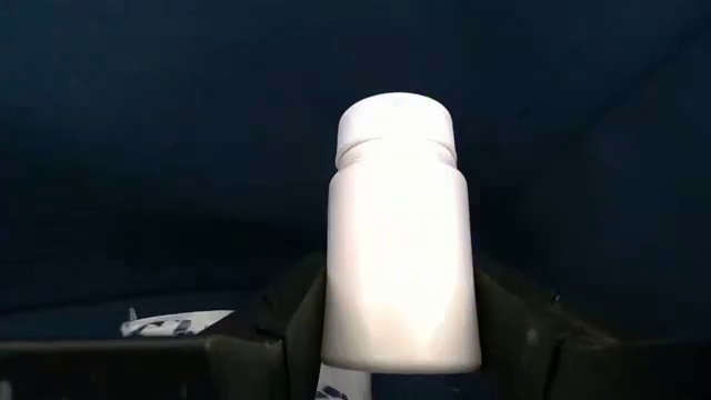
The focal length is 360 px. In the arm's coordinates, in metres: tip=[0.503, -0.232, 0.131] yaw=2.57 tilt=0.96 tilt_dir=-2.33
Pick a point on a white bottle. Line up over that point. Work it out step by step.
White bottle: pixel (397, 240)
Going straight down, the gripper lands at: (391, 262)
Error right in the image ≈ -0.008 m
Error up in the image ≈ -0.005 m, after correcting for the viewing angle (in raw pixels, the point is above the landing spot)
Image right, in the arm's axes = (cos(yaw), sin(yaw)) = (cos(2.57), sin(2.57)) = (-0.841, 0.541)
Image up, in the arm's axes = (-sin(yaw), cos(yaw)) = (-0.541, -0.841)
Move = error right × image right + error up × image up = -0.008 × (-0.841, 0.541) + (-0.005) × (-0.541, -0.841) = (0.009, 0.000) m
Goal = tip + move = (0.503, -0.232) + (0.009, 0.000) = (0.512, -0.232) m
Length of the move = √(0.009² + 0.000²) = 0.009 m
Lined up before moving (within 0.02 m)? 0.009 < 0.02, so yes
